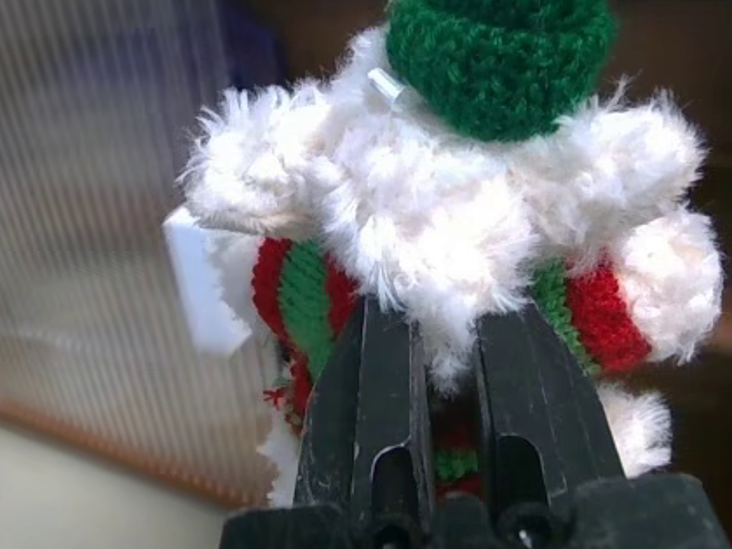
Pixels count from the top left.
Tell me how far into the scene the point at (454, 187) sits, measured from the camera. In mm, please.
94
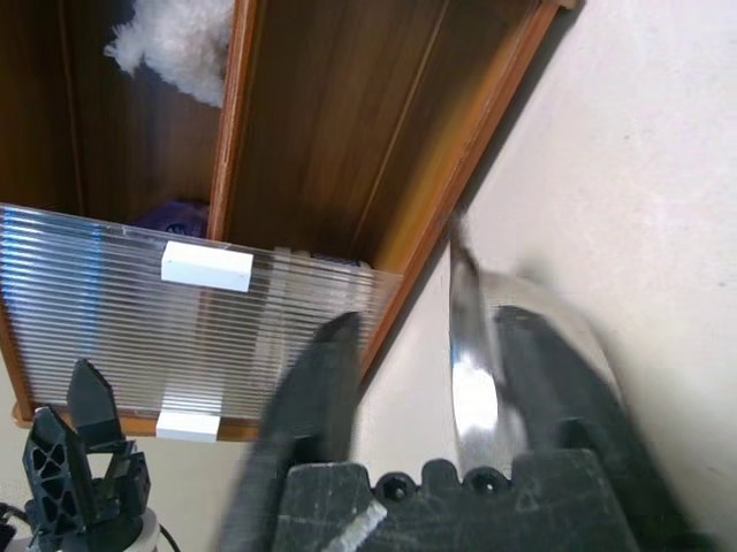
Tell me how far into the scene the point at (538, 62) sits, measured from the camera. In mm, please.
262
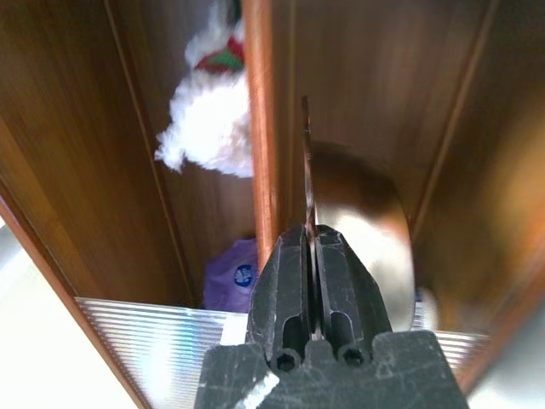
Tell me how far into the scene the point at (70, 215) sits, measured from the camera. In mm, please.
318
